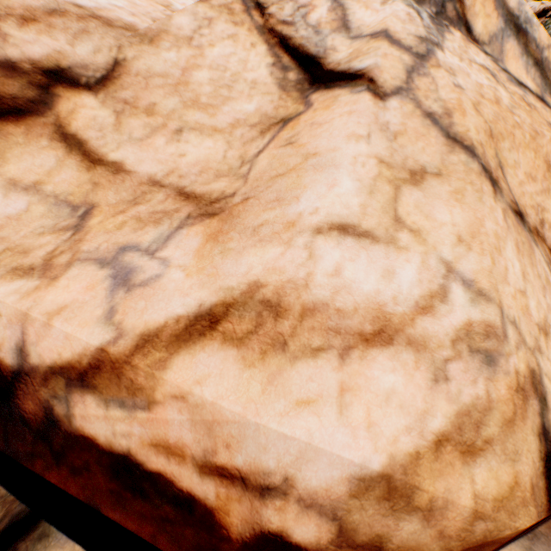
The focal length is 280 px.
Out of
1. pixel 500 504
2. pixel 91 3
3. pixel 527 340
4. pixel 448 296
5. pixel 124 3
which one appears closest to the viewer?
pixel 500 504

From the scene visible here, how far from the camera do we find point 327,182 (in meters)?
2.54

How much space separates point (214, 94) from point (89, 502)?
14.3 feet

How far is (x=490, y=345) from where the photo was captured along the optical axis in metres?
2.15

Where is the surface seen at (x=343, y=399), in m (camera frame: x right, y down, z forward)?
(0.44, 0.79, 1.75)

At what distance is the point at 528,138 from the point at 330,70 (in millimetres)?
3107

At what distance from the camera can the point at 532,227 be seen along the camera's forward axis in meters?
3.55

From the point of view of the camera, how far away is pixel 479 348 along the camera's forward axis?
83.4 inches

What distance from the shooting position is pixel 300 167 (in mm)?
2814

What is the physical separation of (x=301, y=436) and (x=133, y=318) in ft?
4.64

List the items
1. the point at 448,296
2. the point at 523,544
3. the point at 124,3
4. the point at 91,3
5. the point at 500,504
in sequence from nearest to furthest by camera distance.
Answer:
the point at 500,504 → the point at 448,296 → the point at 523,544 → the point at 91,3 → the point at 124,3

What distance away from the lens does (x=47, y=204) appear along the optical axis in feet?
9.11

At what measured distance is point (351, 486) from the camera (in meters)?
1.67

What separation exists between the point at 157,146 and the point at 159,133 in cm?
17

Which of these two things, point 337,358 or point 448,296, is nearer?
point 337,358

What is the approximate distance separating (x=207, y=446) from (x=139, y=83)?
388 cm

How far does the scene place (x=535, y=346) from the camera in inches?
97.2

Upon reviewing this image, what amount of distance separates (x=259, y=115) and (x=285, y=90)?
0.56 metres

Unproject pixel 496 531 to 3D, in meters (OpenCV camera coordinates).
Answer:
(1.36, 1.58, 1.70)

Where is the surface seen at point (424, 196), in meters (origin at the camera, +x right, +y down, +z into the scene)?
(1.45, -0.77, 2.68)

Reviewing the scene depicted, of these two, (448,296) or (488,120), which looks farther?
(488,120)

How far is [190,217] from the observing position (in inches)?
108

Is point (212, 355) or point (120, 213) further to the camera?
point (120, 213)
